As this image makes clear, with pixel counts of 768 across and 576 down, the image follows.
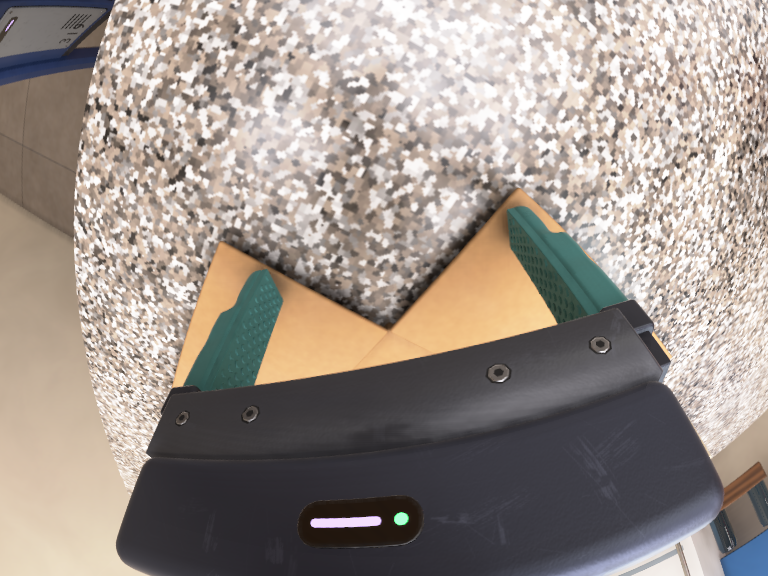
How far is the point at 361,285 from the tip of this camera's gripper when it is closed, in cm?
3.3

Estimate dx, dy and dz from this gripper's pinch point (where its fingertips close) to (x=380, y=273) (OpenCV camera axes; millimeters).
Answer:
(-3, 7, 24)

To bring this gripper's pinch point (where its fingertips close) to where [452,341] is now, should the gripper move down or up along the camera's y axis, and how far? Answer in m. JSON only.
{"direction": "down", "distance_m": 0.044}

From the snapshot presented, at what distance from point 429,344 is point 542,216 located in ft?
0.30

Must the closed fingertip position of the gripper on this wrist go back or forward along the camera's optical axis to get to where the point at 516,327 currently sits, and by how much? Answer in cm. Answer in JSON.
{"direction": "forward", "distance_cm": 3.2}

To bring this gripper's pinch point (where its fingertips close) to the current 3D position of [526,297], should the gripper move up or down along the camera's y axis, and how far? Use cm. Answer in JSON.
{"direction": "down", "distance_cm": 1.9}

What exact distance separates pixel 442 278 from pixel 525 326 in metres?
0.06

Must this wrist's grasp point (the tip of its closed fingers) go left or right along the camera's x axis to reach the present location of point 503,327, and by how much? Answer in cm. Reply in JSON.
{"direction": "right", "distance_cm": 6.6}

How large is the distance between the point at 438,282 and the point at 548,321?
0.07 m

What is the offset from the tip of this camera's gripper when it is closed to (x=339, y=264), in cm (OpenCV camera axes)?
(-2.4, 0.2, 2.0)

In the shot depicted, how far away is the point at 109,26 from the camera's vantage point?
9.2cm

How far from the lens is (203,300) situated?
0.17 m

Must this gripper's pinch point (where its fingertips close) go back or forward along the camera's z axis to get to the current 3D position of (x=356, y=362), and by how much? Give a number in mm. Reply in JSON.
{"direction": "forward", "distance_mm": 45}

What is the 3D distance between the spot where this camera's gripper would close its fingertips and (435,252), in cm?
3.0

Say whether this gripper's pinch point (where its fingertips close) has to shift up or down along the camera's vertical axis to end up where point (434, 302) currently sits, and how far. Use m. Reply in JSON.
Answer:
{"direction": "down", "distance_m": 0.021}

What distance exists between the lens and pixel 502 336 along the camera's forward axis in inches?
7.37

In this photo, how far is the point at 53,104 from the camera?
0.79m

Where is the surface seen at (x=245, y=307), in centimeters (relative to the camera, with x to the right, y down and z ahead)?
(-5.5, 0.8, 12.9)

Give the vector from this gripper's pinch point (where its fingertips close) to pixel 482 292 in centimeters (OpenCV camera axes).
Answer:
(4.9, 1.6, 1.7)

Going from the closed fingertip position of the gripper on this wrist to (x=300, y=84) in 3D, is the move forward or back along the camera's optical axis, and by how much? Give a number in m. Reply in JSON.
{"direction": "back", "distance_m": 0.030}
